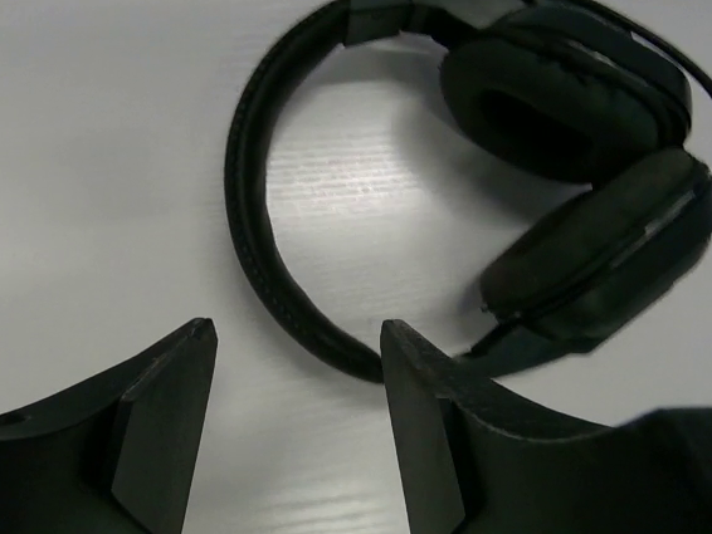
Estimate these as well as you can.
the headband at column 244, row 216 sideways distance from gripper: Left by 0.02 m.
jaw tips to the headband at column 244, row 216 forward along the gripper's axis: 0.06 m.
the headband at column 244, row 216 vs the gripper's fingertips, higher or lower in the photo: Higher.
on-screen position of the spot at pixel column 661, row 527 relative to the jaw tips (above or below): Below.
